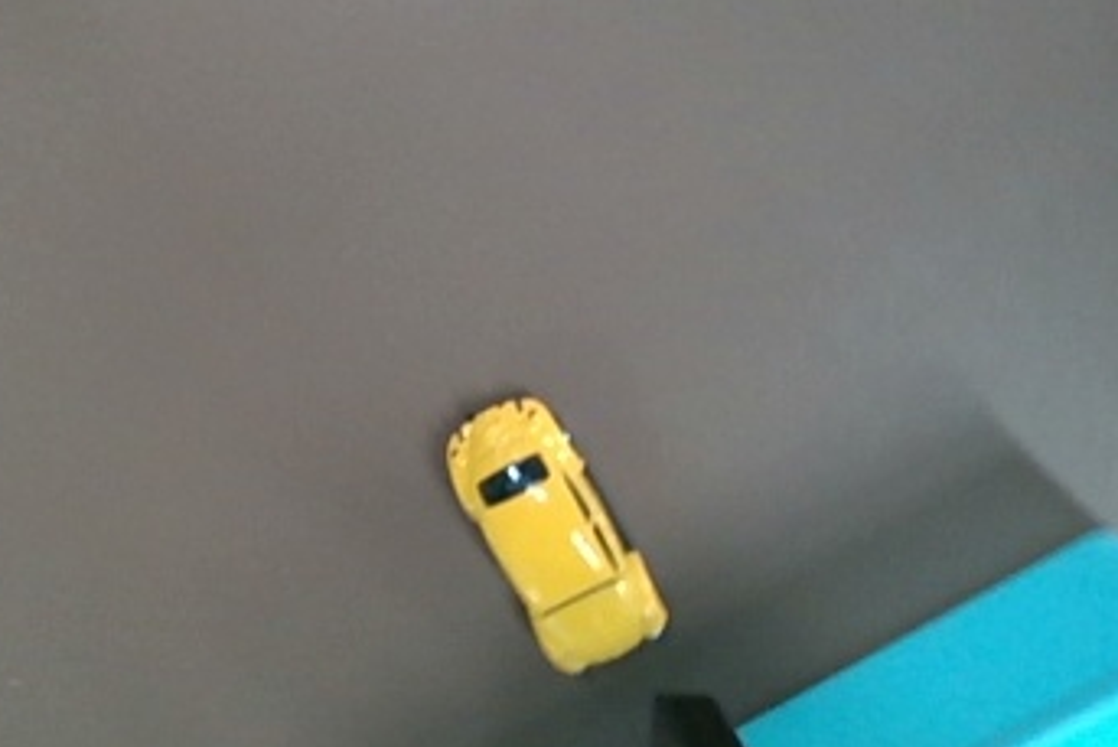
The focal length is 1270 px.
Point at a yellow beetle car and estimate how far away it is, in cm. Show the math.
Location: (581, 582)
Edge pixels: (485, 413), (620, 655)
Apparent size = √((620 - 485)² + (655 - 413)²) = 277 px
Real size ≈ 10.3 cm
Depth = focal length · real size / apparent size = 1270 · 10.3 / 277 = 47.2 cm
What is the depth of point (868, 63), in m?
0.450
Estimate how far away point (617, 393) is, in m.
0.478
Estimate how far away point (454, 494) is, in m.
0.489
